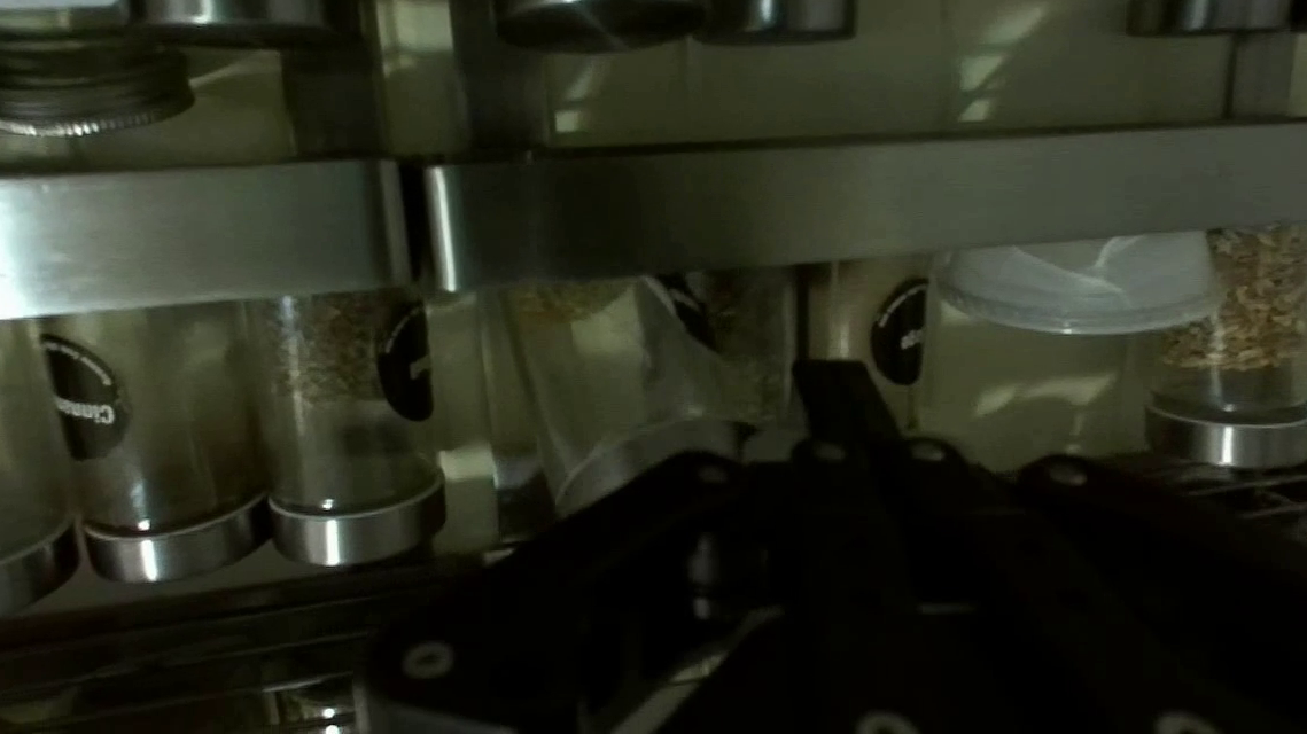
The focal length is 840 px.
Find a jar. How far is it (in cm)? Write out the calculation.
Pixel: (357, 500)
Edge pixels: (264, 436), (431, 419)
Span in pixels = √((431 − 264)² + (436 − 419)²) = 168 px
Real span ≈ 4.0 cm
Distance from the camera = focal length × real span ÷ span in pixels = 840 × 4.0 ÷ 168 = 20.0 cm
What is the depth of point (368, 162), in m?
0.16
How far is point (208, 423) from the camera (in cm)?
20.8
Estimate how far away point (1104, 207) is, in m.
0.20
